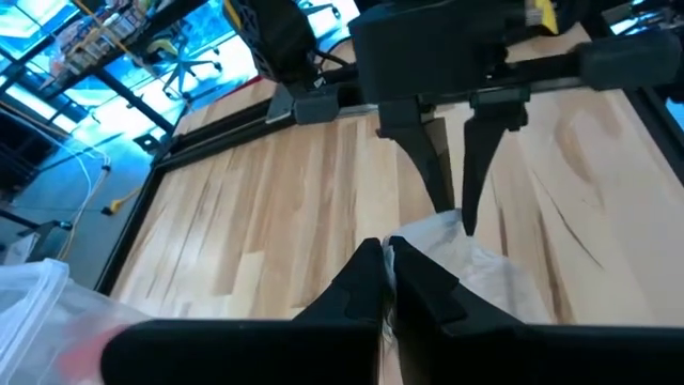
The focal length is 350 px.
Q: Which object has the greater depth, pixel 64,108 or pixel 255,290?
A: I think pixel 64,108.
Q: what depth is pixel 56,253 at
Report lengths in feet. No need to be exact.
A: It's 9 feet away.
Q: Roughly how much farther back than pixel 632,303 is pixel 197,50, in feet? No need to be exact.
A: Around 10 feet, I think.
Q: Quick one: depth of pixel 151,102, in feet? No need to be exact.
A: Roughly 11 feet from the viewpoint.
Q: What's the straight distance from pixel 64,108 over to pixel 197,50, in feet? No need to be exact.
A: About 6 feet apart.
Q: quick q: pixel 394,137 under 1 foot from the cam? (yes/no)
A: Yes.
